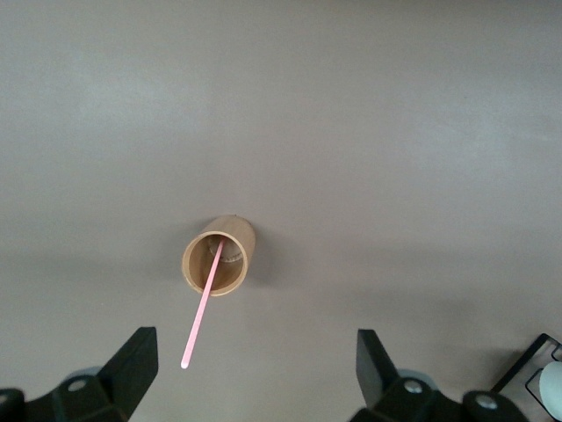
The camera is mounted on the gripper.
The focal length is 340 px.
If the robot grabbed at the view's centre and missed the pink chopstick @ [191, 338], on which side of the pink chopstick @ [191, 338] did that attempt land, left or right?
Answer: right
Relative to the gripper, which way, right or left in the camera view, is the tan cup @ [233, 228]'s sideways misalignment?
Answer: left
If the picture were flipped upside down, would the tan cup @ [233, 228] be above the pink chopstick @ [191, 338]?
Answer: no
